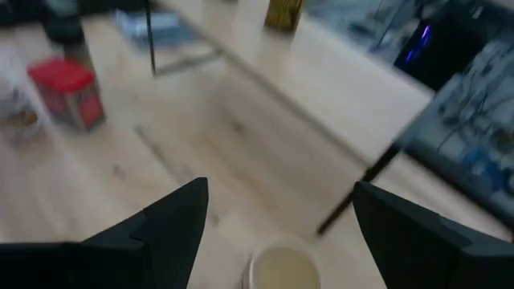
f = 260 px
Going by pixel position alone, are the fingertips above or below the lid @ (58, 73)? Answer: Below.
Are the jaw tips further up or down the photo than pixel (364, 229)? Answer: Up.
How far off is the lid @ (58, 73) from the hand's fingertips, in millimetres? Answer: Roughly 346 millimetres.
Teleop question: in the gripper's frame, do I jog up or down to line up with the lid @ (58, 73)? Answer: Up.
